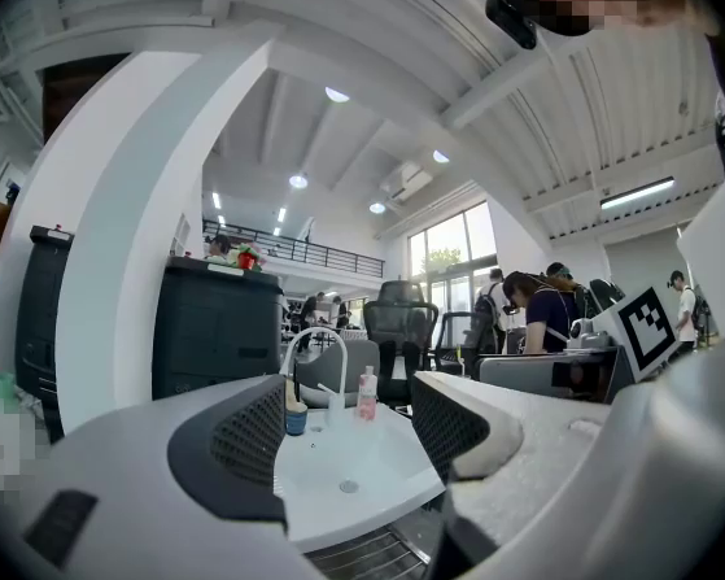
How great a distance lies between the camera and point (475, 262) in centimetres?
498.2

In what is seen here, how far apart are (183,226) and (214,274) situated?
6.712 feet

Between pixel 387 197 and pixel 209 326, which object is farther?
pixel 387 197

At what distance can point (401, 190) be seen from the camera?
16.867 feet

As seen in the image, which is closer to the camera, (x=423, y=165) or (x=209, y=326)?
(x=209, y=326)

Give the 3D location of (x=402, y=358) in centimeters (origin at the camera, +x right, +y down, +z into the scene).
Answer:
(27.6, 47.5, 131.2)

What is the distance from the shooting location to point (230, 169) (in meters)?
4.553

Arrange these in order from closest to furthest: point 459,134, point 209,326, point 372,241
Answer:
point 209,326 → point 459,134 → point 372,241

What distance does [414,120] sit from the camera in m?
1.178

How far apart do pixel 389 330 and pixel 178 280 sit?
123.2cm

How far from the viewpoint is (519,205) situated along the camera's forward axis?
2174 millimetres

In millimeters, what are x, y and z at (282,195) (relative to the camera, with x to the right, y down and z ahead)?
(-2568, -3018, 5556)

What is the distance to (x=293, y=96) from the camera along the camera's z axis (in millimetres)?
3123

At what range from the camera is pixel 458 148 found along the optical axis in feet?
4.622

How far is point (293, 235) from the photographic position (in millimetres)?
6247

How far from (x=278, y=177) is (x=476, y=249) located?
634.1cm

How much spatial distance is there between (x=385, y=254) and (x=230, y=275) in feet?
23.744

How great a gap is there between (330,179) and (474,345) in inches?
243.05

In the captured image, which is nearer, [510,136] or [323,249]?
[510,136]

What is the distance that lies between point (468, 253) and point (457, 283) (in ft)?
3.036

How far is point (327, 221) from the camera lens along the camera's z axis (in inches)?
252.91

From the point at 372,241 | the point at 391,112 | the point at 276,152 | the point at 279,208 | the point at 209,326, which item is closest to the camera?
the point at 209,326

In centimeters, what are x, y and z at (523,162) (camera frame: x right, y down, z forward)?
(188.2, -142.7, 164.1)
